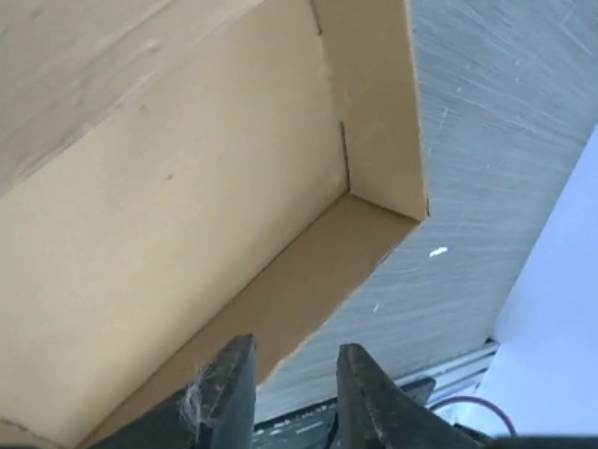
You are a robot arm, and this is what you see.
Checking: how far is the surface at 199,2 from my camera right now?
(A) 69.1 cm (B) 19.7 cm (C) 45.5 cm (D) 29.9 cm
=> (B) 19.7 cm
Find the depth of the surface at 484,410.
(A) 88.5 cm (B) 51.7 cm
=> (A) 88.5 cm
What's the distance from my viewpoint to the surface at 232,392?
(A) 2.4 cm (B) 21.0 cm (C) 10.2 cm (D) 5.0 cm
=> (C) 10.2 cm
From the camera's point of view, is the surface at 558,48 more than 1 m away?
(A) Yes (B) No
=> (B) No
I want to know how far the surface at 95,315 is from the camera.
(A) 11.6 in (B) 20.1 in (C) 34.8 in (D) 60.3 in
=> (A) 11.6 in
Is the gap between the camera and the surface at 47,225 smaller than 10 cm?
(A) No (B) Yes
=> (A) No
